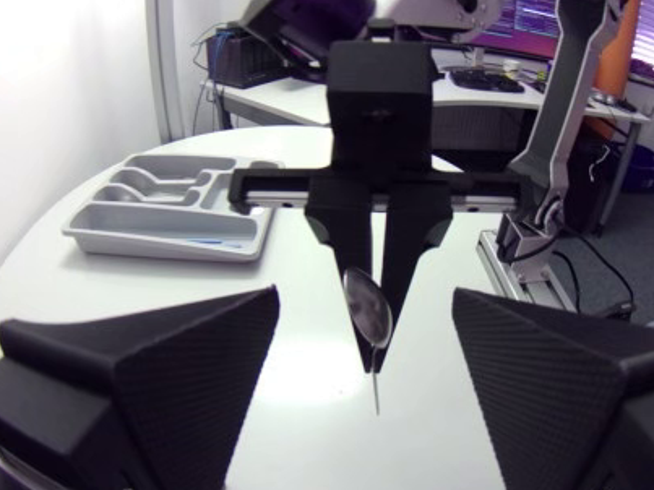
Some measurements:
**What's the additional depth of pixel x=632, y=91 compared with pixel x=429, y=377? No need to be exact.**
154 cm

**How far off is pixel x=612, y=296 from pixel x=638, y=127? No need to be exact.**
83 cm

**Could you estimate how far pixel x=638, y=127 is from the camera? No need to be exact.**
122 cm

**What depth would a depth sensor at the camera report for pixel x=77, y=291? No need to be exact.**
48 cm

**Any idea how far pixel x=288, y=472 is from pixel x=632, y=91? No need to be exact.**
318 cm

**Estimate the distance between the camera and pixel x=554, y=159. No need to be exact.**
38 cm

**Let me know the depth of pixel x=612, y=296. No need to be exact.**
131 cm

**Find the depth of pixel x=288, y=472. No need to be exact.**
30 cm

